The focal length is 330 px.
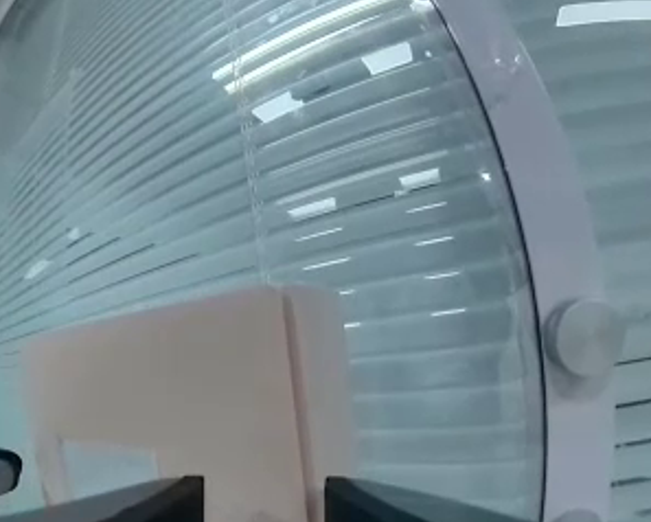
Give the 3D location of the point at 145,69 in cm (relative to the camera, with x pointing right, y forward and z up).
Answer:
(-18.6, 31.1, 22.0)

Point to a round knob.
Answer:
(581, 336)

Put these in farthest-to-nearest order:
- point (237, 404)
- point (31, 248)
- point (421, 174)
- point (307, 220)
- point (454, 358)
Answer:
point (31, 248)
point (307, 220)
point (421, 174)
point (454, 358)
point (237, 404)

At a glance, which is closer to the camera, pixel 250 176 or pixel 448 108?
pixel 448 108

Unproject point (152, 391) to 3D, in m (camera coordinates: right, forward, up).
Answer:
(-0.064, 0.106, -0.049)

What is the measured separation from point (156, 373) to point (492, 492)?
182mm

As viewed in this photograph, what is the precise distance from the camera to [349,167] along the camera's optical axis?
20.9cm

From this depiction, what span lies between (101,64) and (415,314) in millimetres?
485

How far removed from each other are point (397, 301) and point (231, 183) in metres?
0.149

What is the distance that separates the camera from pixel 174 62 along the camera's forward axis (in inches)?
11.54

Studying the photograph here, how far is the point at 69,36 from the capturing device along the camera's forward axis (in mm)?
431

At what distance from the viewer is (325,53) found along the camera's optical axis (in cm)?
22.7

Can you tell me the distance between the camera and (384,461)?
0.571 ft

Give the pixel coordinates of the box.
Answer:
(191, 428)

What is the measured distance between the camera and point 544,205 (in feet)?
0.471

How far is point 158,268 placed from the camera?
10.30 inches

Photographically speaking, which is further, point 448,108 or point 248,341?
point 448,108

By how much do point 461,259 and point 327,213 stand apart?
0.083 metres

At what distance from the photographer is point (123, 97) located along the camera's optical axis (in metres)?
0.320
